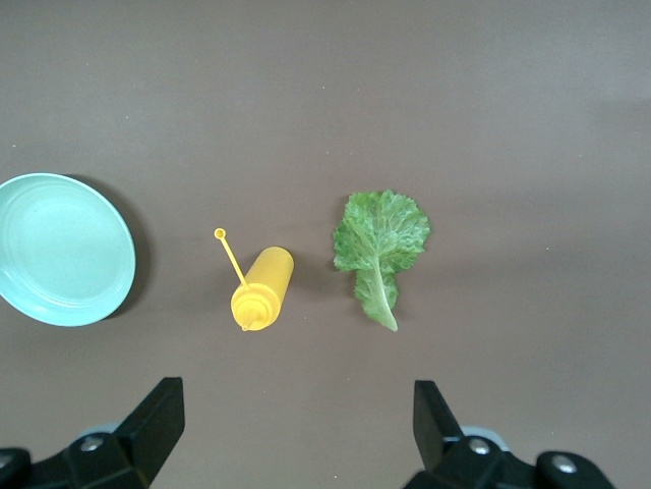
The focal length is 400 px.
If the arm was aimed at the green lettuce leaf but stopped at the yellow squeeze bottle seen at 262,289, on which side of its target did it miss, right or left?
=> Left.
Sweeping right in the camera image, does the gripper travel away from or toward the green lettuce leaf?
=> Toward.
